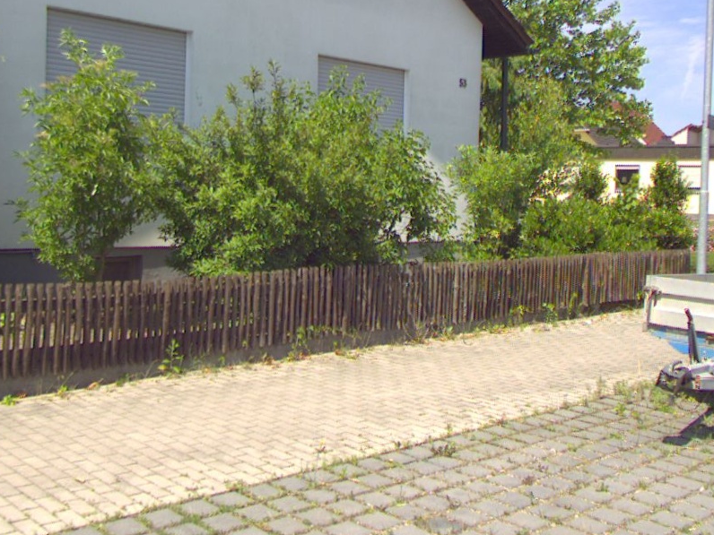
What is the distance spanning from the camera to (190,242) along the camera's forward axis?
8.31 m

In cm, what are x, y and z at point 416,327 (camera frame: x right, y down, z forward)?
(57, 56, 899)

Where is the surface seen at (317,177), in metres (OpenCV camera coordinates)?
(-0.36, -0.76, 7.78)

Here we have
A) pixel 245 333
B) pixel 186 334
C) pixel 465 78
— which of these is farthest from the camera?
pixel 465 78

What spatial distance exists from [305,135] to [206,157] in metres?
1.04

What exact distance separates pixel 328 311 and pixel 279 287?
0.69 meters

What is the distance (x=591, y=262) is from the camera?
11.3 metres

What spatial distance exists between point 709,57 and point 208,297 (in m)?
9.68

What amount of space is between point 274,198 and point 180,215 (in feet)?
3.33

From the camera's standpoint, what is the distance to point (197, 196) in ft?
26.9

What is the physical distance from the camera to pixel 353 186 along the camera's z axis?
8.11 metres

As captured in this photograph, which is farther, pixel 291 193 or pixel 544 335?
pixel 544 335

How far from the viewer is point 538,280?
10508 mm

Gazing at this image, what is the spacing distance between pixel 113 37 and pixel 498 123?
385 inches

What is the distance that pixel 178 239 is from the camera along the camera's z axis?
840 cm

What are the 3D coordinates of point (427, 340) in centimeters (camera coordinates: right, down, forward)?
(66, 68, 893)

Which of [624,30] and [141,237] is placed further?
[624,30]

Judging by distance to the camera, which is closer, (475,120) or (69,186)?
(69,186)

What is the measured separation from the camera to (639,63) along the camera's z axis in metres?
29.6

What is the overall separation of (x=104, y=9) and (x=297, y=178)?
314 centimetres

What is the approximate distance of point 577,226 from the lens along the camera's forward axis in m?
13.2

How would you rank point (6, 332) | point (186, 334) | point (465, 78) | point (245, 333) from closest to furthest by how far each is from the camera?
point (6, 332)
point (186, 334)
point (245, 333)
point (465, 78)

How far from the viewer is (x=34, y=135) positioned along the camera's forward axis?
8844 millimetres
